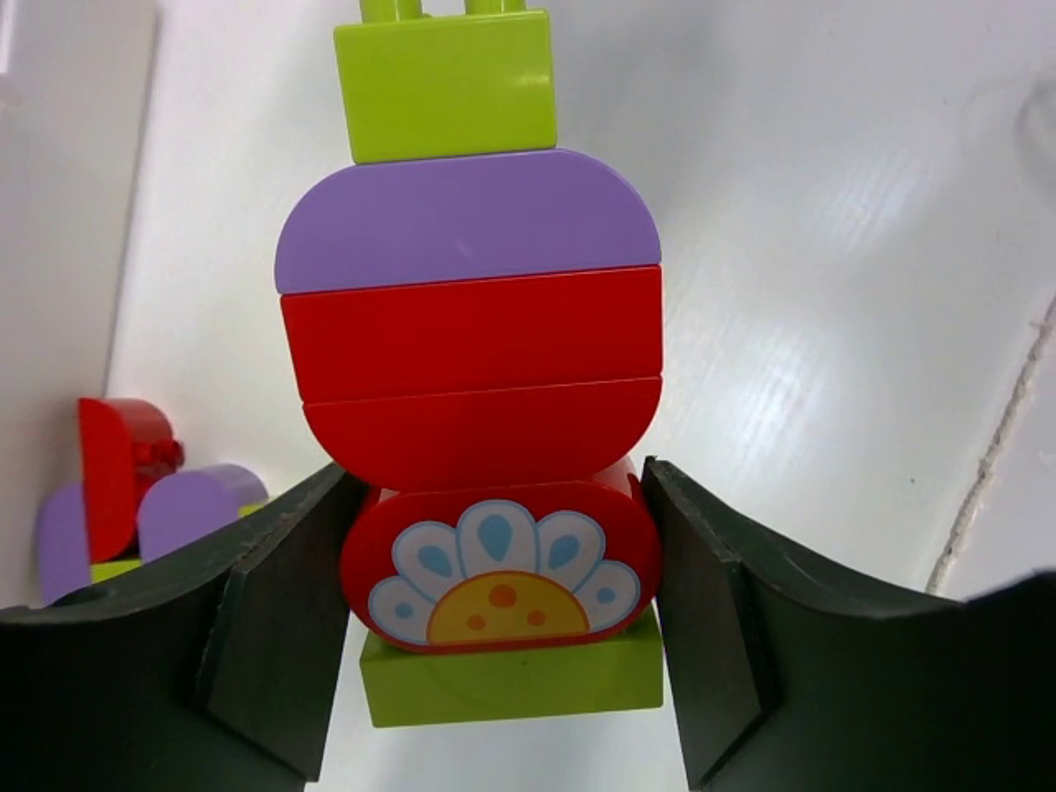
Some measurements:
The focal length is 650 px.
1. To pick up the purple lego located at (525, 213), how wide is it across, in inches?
Approximately 0.7 inches
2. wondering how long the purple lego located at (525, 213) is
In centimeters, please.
Approximately 5.8 centimeters
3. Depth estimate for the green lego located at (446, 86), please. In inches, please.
Approximately 3.9 inches
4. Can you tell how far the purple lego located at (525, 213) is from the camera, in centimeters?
Approximately 10.4 centimeters
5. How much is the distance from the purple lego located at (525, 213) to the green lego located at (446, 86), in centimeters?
Approximately 2.3 centimeters
